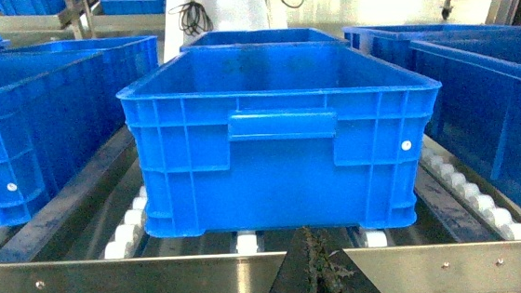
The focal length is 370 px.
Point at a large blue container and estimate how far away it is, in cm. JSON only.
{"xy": [283, 136], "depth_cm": 33.9}
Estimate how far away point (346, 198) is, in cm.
41.3
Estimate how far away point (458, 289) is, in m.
0.394
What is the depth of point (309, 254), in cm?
8.5
